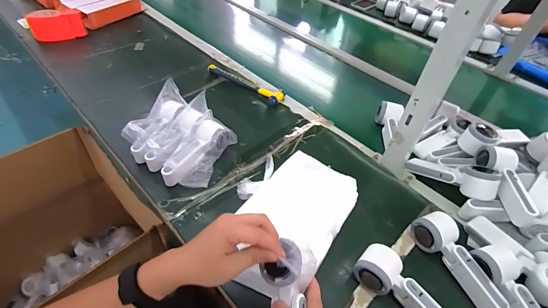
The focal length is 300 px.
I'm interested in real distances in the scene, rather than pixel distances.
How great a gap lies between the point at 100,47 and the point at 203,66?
35.7 centimetres

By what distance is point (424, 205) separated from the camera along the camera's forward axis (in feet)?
1.93

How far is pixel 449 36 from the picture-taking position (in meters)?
0.45

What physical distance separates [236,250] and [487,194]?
1.592ft

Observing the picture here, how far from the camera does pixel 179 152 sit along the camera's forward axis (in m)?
0.58

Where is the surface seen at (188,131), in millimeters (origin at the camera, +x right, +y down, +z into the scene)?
(-174, -46, 620)

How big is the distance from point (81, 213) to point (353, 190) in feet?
2.89

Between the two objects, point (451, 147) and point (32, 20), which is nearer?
point (451, 147)

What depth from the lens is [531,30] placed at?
0.91 meters

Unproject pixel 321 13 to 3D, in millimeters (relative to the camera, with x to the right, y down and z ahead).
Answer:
(227, -664, 1433)

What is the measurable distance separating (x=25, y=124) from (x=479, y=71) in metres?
2.22

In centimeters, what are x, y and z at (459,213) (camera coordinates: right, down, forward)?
(35.6, 11.5, 58.0)

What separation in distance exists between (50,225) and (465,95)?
1440 millimetres

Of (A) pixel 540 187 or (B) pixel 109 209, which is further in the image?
(B) pixel 109 209

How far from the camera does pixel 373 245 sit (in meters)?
0.49

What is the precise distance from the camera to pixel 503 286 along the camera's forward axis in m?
0.47

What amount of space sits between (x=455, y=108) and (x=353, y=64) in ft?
1.22

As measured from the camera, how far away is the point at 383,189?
0.61 metres

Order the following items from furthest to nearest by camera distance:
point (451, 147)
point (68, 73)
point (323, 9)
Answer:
1. point (323, 9)
2. point (68, 73)
3. point (451, 147)

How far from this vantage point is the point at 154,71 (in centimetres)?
85.0

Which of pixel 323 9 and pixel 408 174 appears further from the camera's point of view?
pixel 323 9

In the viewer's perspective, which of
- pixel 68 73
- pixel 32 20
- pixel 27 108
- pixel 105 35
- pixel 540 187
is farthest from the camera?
pixel 27 108

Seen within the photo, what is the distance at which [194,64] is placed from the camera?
0.89m
